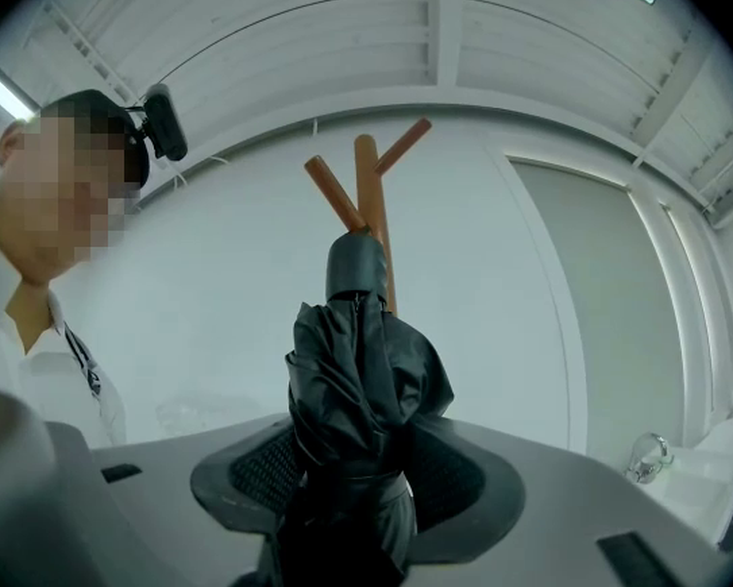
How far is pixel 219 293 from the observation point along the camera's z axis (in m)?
0.709

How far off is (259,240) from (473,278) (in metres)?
0.814

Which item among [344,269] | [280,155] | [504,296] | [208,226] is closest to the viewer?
[344,269]

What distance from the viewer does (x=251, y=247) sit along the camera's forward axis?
2.513 feet

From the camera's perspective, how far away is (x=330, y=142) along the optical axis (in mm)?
974

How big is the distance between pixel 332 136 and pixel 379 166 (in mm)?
1058

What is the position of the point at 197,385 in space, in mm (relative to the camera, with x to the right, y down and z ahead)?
(-640, 339, 581)

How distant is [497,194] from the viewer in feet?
2.419

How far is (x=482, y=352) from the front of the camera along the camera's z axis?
0.540m

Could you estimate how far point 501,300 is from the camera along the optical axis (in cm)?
58.8

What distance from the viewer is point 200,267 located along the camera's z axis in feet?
2.543

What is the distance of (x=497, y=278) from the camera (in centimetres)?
61.5

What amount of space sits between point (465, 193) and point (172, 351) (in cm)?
140.3

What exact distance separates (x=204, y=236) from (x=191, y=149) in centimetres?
75.9

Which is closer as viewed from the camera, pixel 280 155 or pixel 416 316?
pixel 416 316

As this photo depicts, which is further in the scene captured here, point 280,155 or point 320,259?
point 280,155

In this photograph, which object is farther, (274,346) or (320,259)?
(320,259)

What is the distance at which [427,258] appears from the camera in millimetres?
663

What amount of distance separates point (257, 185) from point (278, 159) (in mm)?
210

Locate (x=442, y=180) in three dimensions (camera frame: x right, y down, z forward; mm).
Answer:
(318, -477, 785)

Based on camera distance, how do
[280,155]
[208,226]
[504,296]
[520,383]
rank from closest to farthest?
1. [520,383]
2. [504,296]
3. [208,226]
4. [280,155]

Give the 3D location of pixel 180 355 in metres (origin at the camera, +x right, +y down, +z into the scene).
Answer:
(-0.778, 0.246, 0.634)

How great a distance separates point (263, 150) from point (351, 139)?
1.847 ft
